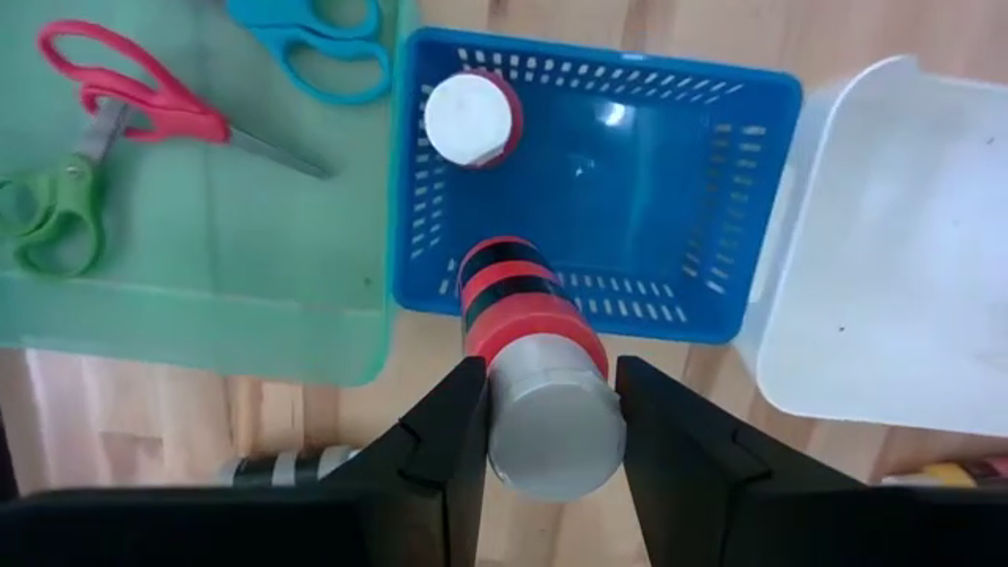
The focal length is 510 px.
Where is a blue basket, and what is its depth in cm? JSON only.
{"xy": [632, 186], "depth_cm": 25.9}
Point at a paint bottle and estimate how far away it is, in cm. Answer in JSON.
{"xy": [558, 427], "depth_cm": 9.3}
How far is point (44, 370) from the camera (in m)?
0.297
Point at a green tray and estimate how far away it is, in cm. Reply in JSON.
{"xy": [237, 285], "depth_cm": 27.9}
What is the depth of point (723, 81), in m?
0.197
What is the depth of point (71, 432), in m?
0.310
